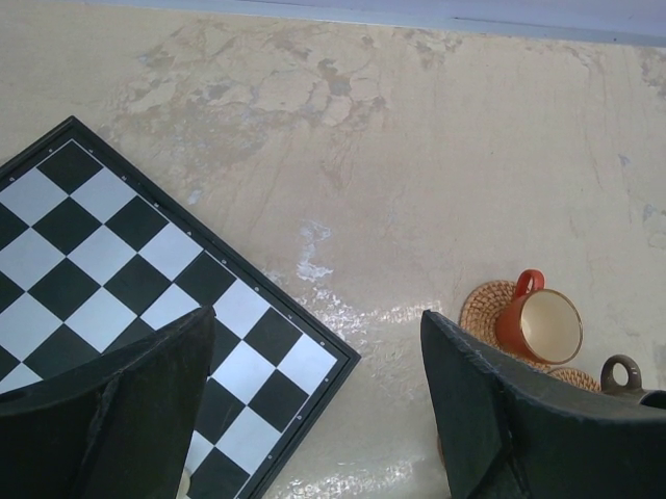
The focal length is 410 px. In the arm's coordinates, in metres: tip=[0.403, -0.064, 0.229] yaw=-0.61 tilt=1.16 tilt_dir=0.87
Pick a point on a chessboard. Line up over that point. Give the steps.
Chessboard: pixel (105, 260)
Going straight down, the gripper lands at: (275, 354)
Offset right in the picture ≈ -0.135 m
Offset up in the picture ≈ 0.066 m
Picture right, in the arm's axes = (cos(yaw), sin(yaw)) = (cos(-0.61), sin(-0.61)) = (0.820, -0.573)
Picture up, in the arm's axes = (-sin(yaw), cos(yaw)) = (0.573, 0.820)
Move = offset right * picture right + offset up * picture up = -0.135 * (0.820, -0.573) + 0.066 * (0.573, 0.820) = (-0.073, 0.131) m
Target = tip + move = (0.403, -0.064) + (-0.073, 0.131) = (0.330, 0.067) m
Distance to move = sqrt((-0.073)^2 + 0.131^2) = 0.150 m
Lined up before moving (within 0.02 m)? 0.150 >= 0.02, so no
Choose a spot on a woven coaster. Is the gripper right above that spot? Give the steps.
Woven coaster: pixel (486, 301)
Going straight down, the gripper lands at: (275, 354)
Offset right in the picture ≈ 0.204 m
Offset up in the picture ≈ 0.055 m
Picture right, in the arm's axes = (cos(yaw), sin(yaw)) = (cos(-0.61), sin(-0.61)) = (0.820, -0.573)
Picture up, in the arm's axes = (-sin(yaw), cos(yaw)) = (0.573, 0.820)
Move = offset right * picture right + offset up * picture up = 0.204 * (0.820, -0.573) + 0.055 * (0.573, 0.820) = (0.199, -0.072) m
Target = tip + move = (0.403, -0.064) + (0.199, -0.072) = (0.602, -0.136) m
Distance to move = sqrt(0.199^2 + (-0.072)^2) = 0.212 m
Lined up (within 0.02 m)? 0.212 >= 0.02, so no
